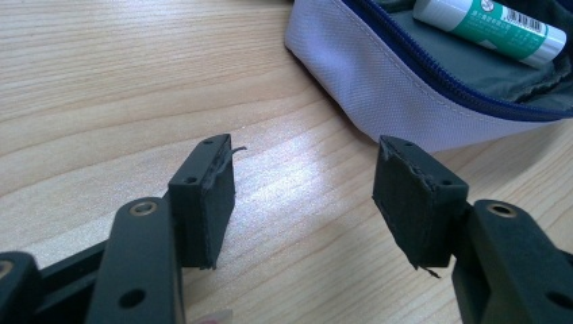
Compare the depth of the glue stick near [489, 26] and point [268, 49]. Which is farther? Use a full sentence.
Comparing how far the glue stick near [489, 26] and point [268, 49] are from the camera, the farther is the glue stick near [489, 26].
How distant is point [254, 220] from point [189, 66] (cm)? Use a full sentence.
In the real scene, point [189, 66] and point [254, 220] are separated by 7.7 cm, point to point.
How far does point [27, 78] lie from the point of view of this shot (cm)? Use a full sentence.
From where the picture was taken, point [27, 78] is about 10.8 cm away.
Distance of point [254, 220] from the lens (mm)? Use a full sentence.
Measured from the camera, point [254, 220] is 106 mm away.
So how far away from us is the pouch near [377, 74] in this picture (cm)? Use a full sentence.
Measured from the camera, the pouch near [377, 74] is 12.1 cm away.
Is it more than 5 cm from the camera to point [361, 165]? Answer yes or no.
yes
